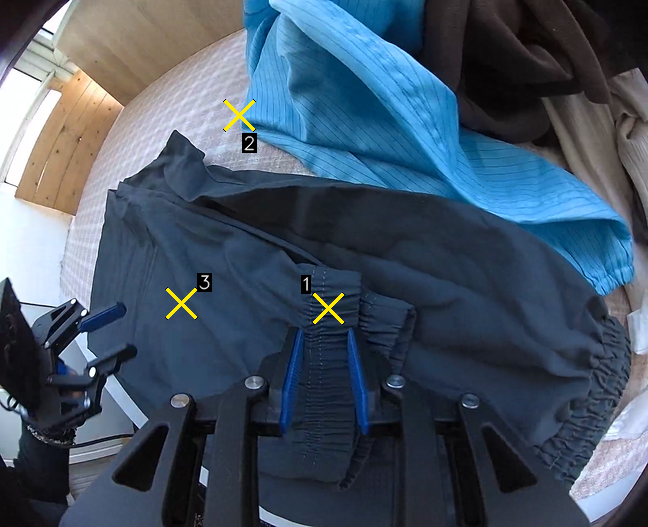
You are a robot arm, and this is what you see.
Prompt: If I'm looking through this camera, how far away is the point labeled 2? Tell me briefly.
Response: Approximately 21.4 centimetres.

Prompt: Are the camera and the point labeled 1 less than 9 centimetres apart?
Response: no

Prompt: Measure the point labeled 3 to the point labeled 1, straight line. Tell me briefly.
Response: About 13.6 centimetres.

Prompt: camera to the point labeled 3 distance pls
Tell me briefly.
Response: About 18.3 centimetres.

